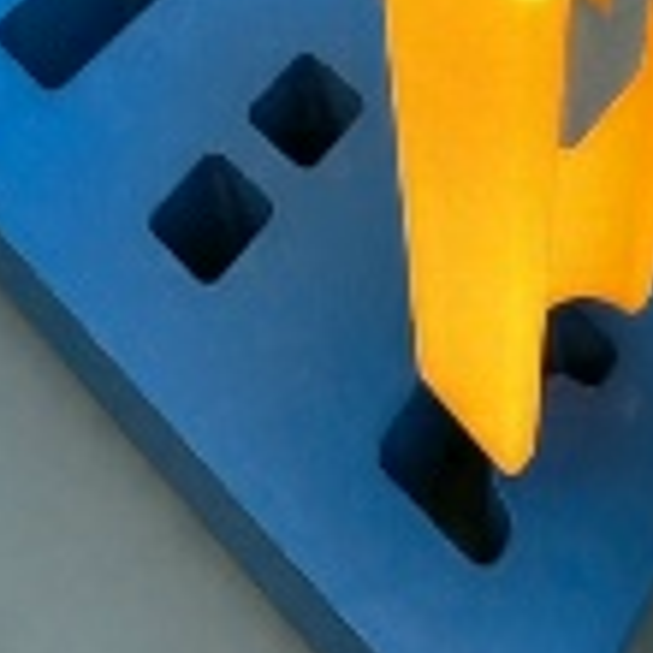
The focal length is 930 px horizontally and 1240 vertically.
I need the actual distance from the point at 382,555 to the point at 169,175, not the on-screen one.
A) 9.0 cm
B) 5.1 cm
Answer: A
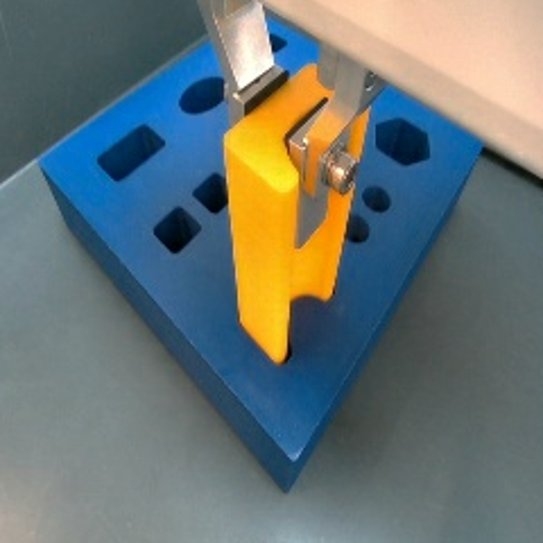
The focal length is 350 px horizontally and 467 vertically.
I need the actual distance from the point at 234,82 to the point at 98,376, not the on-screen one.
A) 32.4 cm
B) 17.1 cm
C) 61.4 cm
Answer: B
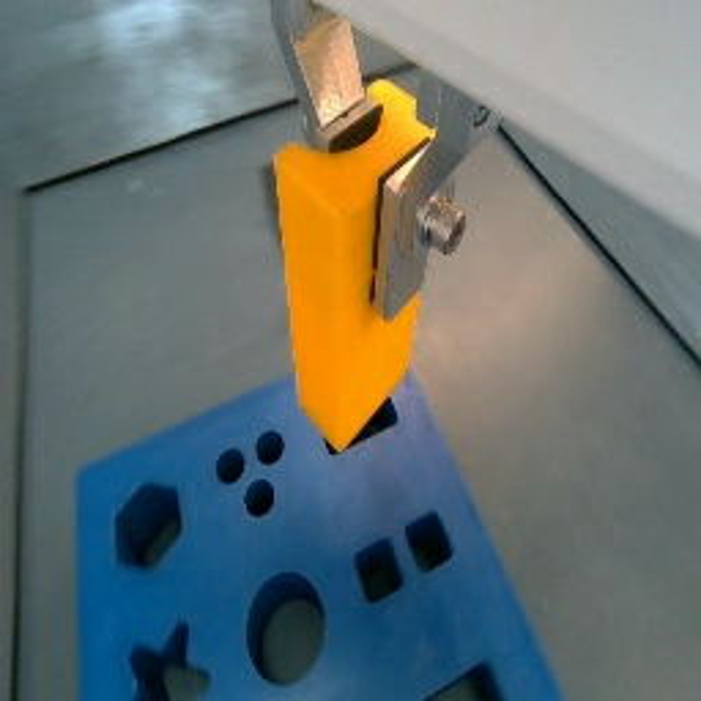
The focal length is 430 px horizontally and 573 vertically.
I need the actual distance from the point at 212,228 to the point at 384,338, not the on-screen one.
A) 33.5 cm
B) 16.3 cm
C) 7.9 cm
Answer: A
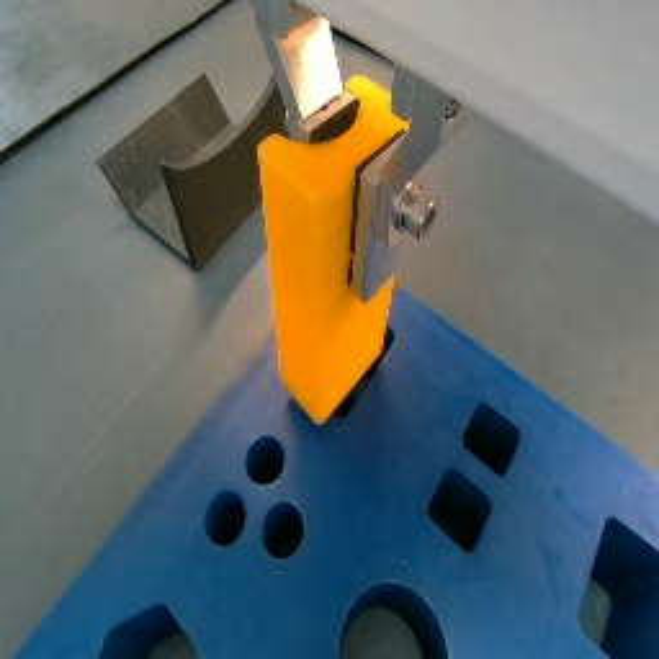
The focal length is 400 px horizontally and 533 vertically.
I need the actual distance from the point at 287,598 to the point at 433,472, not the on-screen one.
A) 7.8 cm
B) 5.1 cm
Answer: A
